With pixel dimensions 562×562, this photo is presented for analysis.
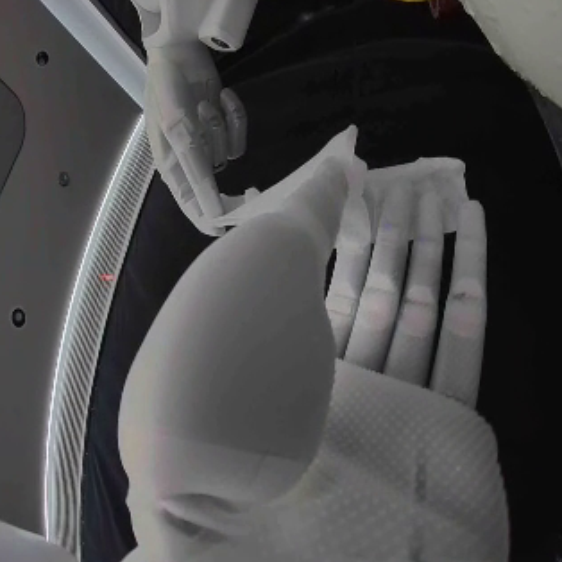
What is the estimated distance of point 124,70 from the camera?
1012 millimetres

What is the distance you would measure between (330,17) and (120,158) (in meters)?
1.264

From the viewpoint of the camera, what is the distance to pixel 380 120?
0.615 m

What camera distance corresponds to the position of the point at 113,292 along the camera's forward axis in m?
1.225

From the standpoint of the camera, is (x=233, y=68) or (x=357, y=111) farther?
(x=233, y=68)

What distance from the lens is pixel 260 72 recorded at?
1004mm

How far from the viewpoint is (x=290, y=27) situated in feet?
2.983

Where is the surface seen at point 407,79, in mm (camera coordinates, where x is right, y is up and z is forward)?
(400, 498, 591)

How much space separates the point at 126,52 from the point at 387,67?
1.404m

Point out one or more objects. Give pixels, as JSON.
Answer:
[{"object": "mask", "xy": [296, 195]}]

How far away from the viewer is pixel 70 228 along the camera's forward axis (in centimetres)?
98.2

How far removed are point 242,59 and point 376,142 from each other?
37.45 inches

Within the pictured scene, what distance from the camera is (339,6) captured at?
30.07 inches

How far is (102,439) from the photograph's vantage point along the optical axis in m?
1.010

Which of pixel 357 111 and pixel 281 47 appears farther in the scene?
pixel 281 47

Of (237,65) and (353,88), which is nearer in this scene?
(353,88)

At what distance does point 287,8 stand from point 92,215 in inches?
51.93

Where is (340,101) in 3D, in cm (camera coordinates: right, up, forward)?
(20.2, 48.2, 70.8)
